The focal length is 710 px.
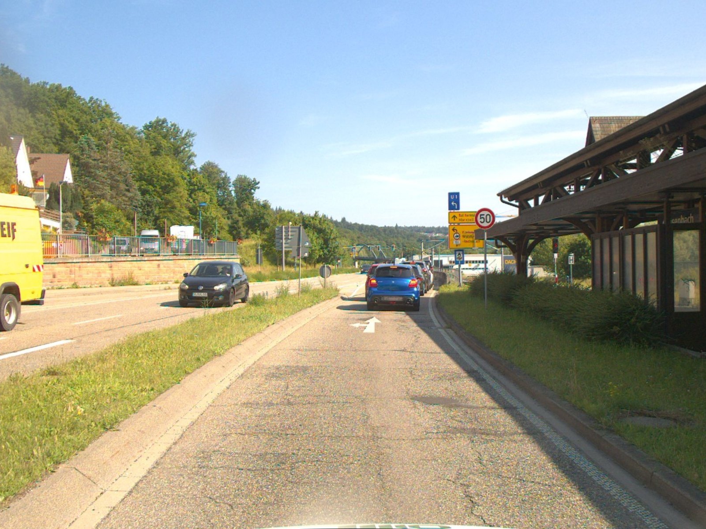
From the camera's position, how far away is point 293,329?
604 inches

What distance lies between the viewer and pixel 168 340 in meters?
10.8

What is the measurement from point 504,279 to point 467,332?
30.6ft

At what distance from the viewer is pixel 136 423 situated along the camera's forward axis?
19.5 ft

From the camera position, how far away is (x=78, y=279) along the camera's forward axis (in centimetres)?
3289

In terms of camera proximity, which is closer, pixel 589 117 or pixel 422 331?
pixel 422 331

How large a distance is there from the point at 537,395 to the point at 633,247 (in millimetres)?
7886

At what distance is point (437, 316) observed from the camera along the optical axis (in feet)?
66.3

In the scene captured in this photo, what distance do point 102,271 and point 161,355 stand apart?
2737cm

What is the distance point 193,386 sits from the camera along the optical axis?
7.83 meters

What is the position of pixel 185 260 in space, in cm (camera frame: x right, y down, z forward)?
(-1022, -25, 4336)

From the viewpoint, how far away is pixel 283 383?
8706 mm

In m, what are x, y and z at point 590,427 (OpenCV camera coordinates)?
(2.13, 1.40, 6.38)

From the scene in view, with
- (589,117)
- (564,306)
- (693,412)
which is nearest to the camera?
(693,412)

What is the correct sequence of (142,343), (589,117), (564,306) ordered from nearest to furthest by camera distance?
(142,343) < (564,306) < (589,117)

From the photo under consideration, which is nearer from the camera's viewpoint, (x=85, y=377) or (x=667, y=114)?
(x=85, y=377)

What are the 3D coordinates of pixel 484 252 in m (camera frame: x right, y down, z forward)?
(6.73, -0.57, 36.43)

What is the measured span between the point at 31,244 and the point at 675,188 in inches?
522

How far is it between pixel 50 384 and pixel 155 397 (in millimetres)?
1140

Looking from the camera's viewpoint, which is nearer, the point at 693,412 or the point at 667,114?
the point at 693,412

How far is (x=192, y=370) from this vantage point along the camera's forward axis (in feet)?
28.1

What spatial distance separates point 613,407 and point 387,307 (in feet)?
56.1

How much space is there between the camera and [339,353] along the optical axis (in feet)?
37.8
